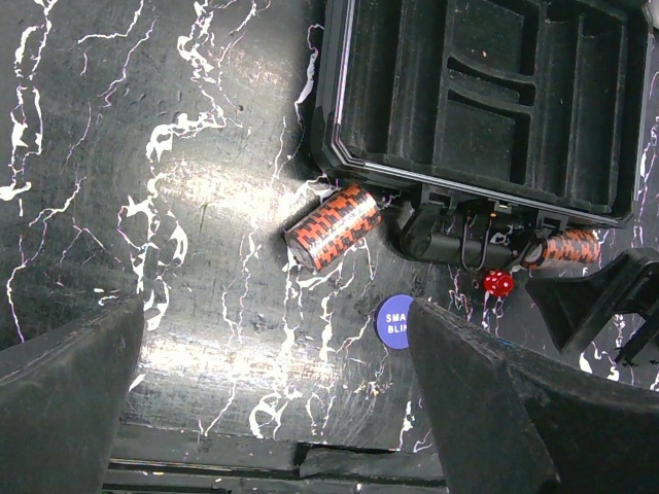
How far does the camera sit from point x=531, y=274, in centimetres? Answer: Point x=531, y=274 sits about 46.3 cm away.
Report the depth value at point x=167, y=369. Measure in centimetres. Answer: It's roughly 31.4 cm from the lens.
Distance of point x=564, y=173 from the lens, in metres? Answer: Roughly 0.443 m.
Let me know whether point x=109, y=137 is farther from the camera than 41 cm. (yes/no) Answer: no
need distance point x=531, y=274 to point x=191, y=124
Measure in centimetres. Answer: It's about 35.4 cm.
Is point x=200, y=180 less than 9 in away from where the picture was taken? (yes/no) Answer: no
